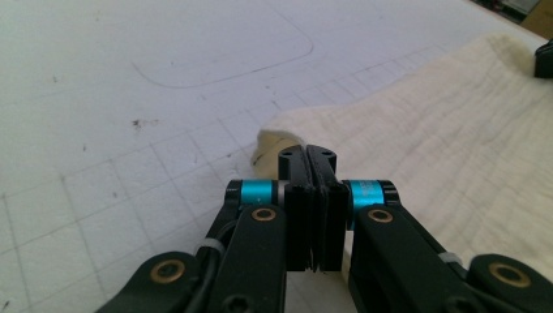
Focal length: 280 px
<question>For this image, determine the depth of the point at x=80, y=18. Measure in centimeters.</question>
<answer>20.1 cm</answer>
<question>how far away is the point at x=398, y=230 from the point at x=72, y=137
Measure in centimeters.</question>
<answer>15.0 cm</answer>
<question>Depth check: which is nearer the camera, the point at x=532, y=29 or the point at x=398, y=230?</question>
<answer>the point at x=398, y=230</answer>
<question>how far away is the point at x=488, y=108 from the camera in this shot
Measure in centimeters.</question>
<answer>23.4 cm</answer>
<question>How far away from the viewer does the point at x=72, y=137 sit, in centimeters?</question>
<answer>13.8 cm</answer>
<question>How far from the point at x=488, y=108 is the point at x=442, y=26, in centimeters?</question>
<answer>15.0 cm</answer>
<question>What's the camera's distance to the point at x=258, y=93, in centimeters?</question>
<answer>18.7 cm</answer>
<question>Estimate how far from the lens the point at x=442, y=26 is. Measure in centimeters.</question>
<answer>33.1 cm</answer>
